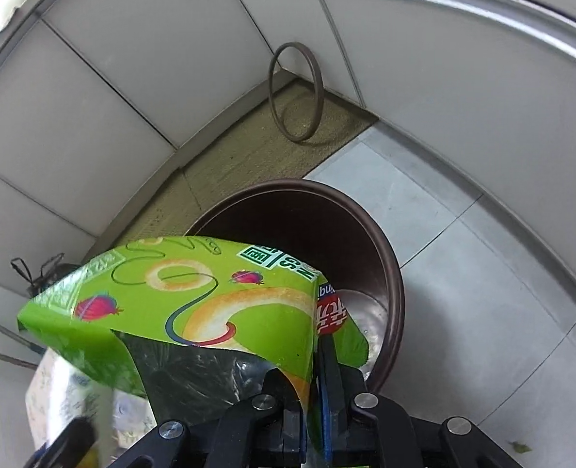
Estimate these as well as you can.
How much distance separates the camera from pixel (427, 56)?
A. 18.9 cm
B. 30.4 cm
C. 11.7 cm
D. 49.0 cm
B
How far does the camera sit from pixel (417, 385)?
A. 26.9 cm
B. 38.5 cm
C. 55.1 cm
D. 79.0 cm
B
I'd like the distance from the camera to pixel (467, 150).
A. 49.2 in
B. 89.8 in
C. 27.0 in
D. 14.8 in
D
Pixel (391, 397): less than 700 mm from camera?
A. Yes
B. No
A
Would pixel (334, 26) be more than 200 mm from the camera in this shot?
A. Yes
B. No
A
